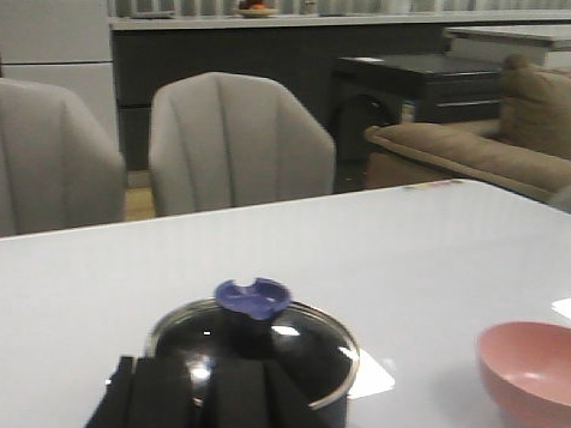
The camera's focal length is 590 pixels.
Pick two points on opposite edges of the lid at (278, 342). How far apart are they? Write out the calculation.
Real size ≈ 17.0 cm
Opposite edges: (150, 334), (358, 347)
Apparent size = √((358 − 150)² + (347 − 334)²) = 208 px
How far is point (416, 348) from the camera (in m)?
0.632
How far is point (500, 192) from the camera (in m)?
1.111
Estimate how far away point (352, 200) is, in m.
1.072
